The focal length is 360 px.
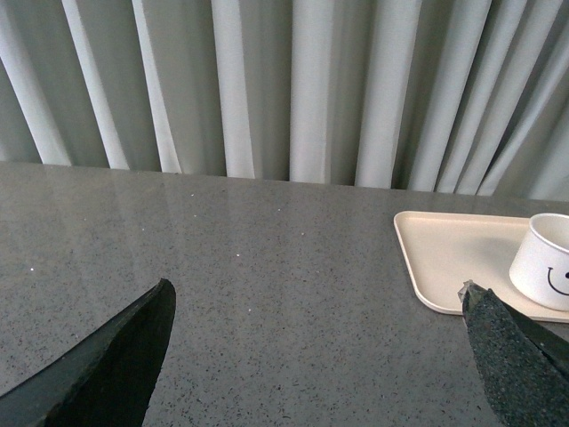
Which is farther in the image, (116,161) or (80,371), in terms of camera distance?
(116,161)

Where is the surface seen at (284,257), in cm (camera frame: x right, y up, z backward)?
(0.0, -5.4, -49.9)

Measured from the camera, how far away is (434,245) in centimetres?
53.2

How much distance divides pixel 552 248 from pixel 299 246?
30.4 cm

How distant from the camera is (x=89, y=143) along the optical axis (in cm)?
75.8

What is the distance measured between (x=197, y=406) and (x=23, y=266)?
0.334 meters

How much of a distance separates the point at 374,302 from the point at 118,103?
57.5 cm

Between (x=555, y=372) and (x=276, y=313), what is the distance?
13.90 inches

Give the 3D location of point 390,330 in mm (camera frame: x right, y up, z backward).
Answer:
(117, -123, -389)

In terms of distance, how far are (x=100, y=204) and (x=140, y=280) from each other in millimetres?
244

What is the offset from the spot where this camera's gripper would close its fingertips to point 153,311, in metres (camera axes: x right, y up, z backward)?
(-0.040, -0.001, 0.017)

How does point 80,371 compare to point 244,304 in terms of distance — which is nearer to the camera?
point 80,371

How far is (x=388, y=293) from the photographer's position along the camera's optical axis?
439 millimetres

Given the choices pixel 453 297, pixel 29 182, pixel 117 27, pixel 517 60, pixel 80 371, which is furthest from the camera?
pixel 29 182

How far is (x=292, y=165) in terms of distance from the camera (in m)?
0.711

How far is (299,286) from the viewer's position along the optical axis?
446mm

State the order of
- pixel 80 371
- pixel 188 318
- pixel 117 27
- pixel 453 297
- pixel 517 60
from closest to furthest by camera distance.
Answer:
pixel 80 371, pixel 188 318, pixel 453 297, pixel 517 60, pixel 117 27

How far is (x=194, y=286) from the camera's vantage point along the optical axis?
1.460ft

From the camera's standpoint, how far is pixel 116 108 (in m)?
0.663

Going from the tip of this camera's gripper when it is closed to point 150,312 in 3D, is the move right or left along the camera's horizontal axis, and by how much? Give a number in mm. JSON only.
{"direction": "left", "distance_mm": 40}

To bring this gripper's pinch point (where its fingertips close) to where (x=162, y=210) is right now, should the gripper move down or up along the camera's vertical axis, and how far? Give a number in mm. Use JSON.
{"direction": "up", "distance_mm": 36}

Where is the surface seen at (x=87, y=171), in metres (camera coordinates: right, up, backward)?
(-0.412, 0.099, -0.739)

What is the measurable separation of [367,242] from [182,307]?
280 millimetres

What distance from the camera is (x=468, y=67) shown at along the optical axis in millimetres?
548

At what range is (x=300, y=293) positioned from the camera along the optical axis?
43.7 centimetres

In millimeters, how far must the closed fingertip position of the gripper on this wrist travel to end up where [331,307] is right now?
329
